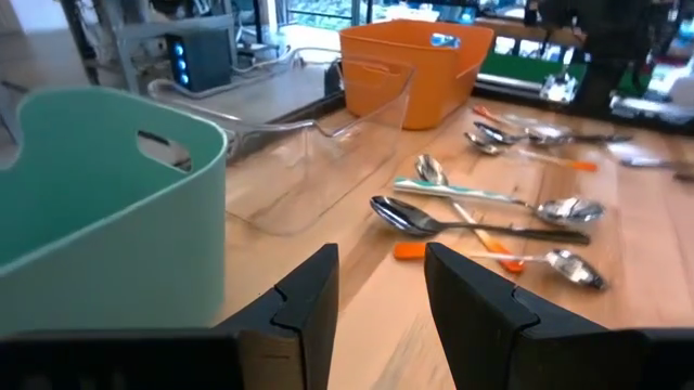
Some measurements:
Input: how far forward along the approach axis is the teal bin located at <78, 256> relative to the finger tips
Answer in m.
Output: 0.012 m
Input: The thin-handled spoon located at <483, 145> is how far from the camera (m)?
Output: 0.453 m
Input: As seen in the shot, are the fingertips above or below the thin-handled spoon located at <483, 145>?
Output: below
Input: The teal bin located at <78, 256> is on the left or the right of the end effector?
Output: left
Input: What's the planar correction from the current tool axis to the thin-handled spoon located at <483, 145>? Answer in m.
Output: right 0.160 m / down 0.035 m
